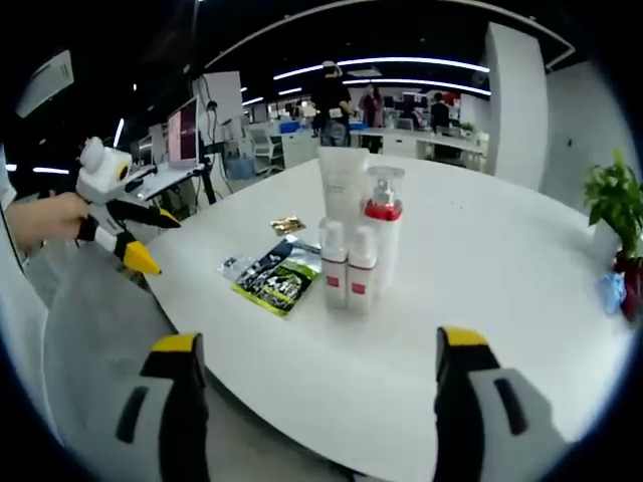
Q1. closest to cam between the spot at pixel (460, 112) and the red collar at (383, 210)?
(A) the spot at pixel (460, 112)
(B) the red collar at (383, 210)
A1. (B) the red collar at (383, 210)

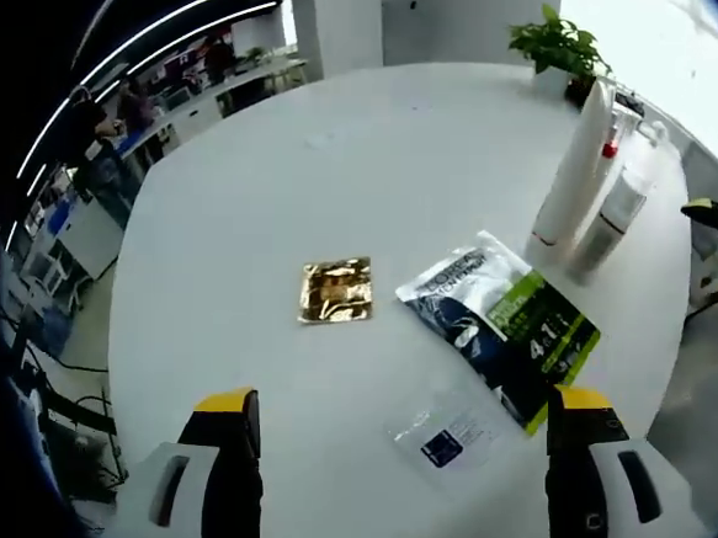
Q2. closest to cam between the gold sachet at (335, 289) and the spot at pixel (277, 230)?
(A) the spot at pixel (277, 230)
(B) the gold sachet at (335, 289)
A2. (B) the gold sachet at (335, 289)

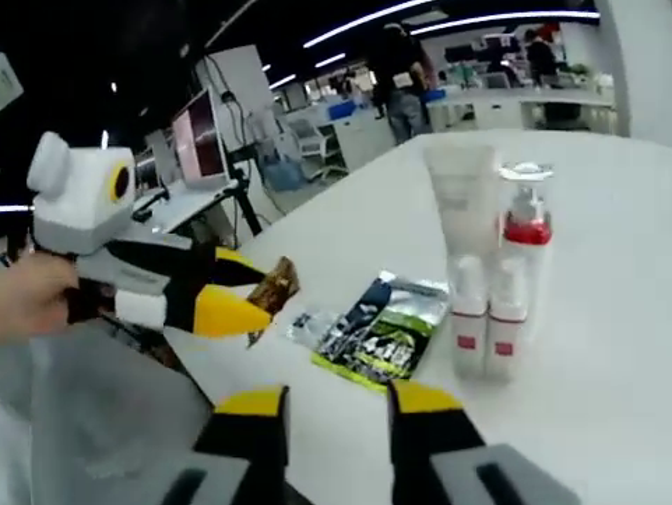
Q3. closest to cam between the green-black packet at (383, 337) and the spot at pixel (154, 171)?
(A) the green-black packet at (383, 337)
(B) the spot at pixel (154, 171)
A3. (A) the green-black packet at (383, 337)

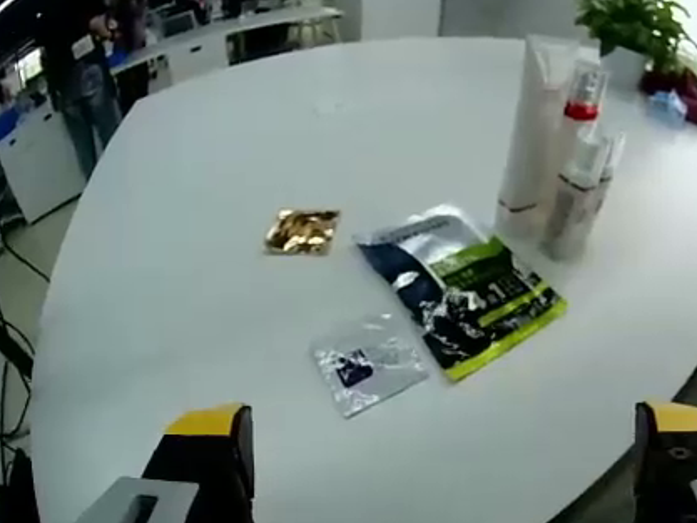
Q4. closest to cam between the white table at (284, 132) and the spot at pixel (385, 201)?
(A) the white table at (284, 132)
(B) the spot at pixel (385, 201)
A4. (B) the spot at pixel (385, 201)

